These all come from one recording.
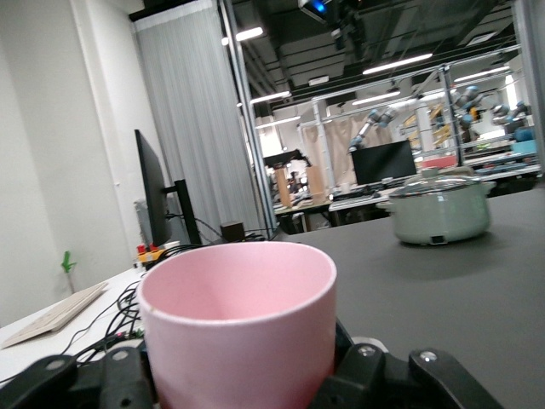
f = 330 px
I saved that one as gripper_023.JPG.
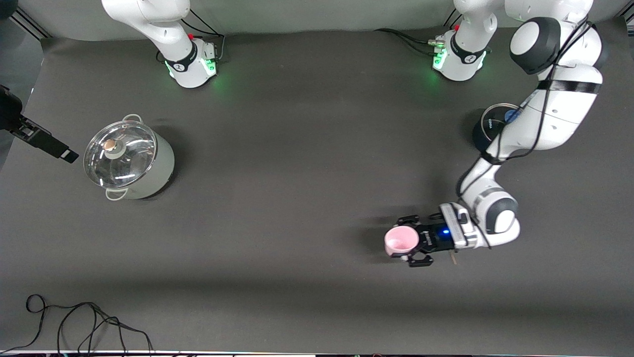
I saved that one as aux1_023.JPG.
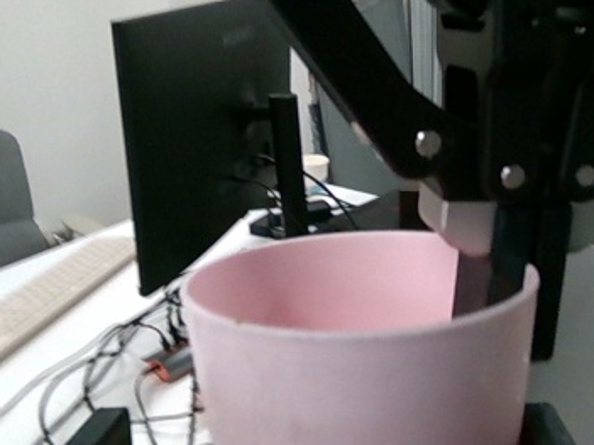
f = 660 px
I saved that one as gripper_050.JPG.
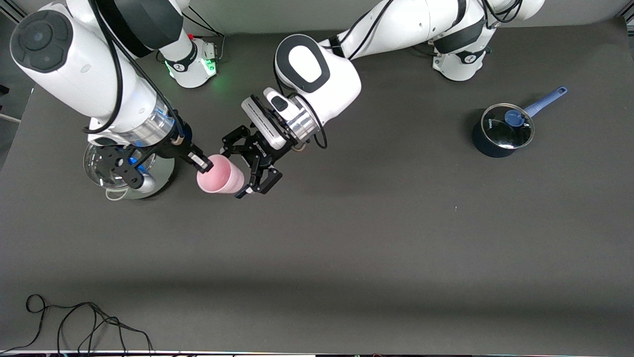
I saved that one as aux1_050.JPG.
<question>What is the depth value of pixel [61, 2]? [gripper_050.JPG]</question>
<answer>That's 2.34 m.</answer>
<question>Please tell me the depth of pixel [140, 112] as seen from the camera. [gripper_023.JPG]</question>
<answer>Its depth is about 2.65 m.</answer>
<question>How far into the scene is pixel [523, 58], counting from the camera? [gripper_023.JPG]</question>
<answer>Close to 1.31 m.</answer>
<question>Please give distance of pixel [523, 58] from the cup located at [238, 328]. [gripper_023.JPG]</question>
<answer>I'd say 1.71 m.</answer>
